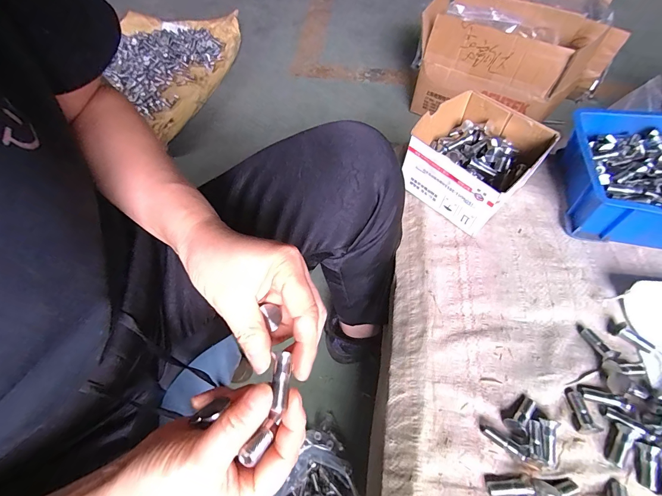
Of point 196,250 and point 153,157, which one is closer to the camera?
point 196,250

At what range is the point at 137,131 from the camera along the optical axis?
0.283 m

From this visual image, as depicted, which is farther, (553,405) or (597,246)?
(597,246)

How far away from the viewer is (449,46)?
92.2 cm

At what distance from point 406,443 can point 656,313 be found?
12.48 inches

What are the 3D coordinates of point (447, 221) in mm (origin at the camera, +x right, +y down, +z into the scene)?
(155, -35, 453)

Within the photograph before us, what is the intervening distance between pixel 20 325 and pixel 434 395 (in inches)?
12.51

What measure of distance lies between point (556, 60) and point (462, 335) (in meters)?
0.834

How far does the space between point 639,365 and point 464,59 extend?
84.9 centimetres

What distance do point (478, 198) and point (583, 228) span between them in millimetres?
159

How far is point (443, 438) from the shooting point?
31.0 cm

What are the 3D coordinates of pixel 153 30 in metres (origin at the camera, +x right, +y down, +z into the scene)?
(-0.707, -0.869, 1.361)

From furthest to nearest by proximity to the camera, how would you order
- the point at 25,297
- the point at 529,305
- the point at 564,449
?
the point at 529,305 → the point at 564,449 → the point at 25,297

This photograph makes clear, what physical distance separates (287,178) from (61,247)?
191mm

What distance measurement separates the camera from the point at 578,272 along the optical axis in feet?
1.351

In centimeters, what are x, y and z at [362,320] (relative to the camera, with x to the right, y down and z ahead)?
(4.9, 11.3, 53.1)

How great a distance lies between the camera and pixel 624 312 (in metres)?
0.379

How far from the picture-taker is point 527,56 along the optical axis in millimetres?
849

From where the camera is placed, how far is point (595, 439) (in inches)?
12.34

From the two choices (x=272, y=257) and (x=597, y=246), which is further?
(x=597, y=246)

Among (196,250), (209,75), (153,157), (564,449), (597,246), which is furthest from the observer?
(209,75)

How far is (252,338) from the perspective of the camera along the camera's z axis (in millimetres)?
221

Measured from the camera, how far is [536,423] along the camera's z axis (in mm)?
312
